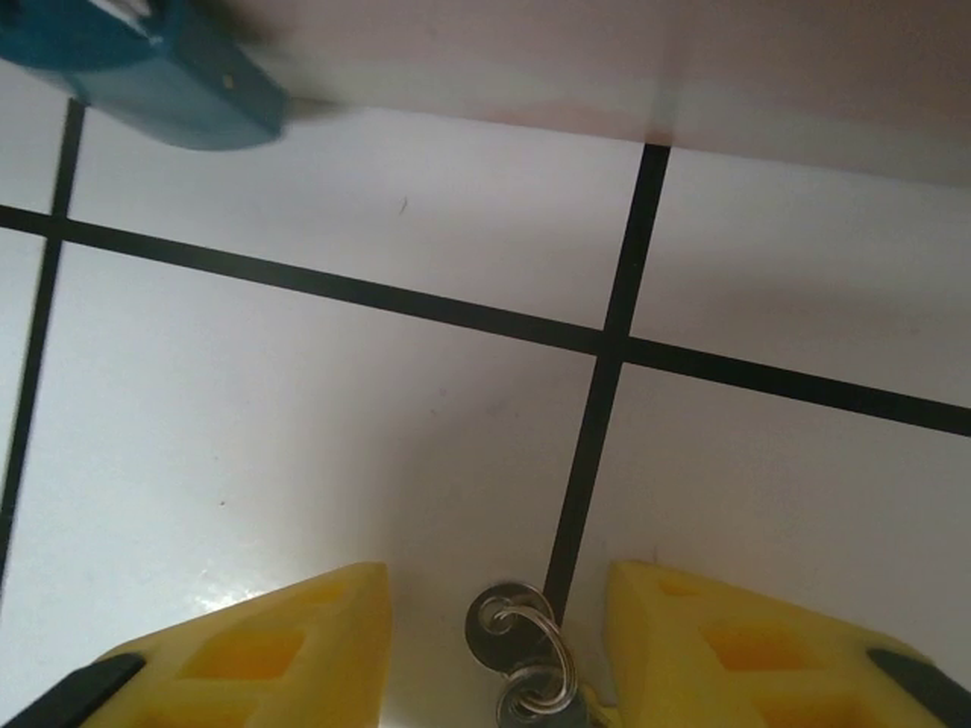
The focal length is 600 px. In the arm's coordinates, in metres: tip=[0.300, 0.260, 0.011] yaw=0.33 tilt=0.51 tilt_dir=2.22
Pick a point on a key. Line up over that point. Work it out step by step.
Key: at (521, 690)
Spot straight below the gripper: (500, 587)
Offset right in the image ≈ 0.003 m
Offset up in the image ≈ -0.017 m
Image right, in the arm's axes = (cos(yaw), sin(yaw)) = (cos(0.33), sin(0.33)) = (0.946, 0.324)
Image up, in the arm's axes = (-sin(yaw), cos(yaw)) = (-0.324, 0.946)
Move = offset right × image right + offset up × image up = 0.003 × (0.946, 0.324) + (-0.017) × (-0.324, 0.946) = (0.008, -0.015) m
Goal = tip + move = (0.300, 0.260) + (0.008, -0.015) = (0.308, 0.245) m
Length of the move = √(0.008² + (-0.015)²) = 0.017 m
Lined up before moving (within 0.02 m)? 0.017 < 0.02, so yes
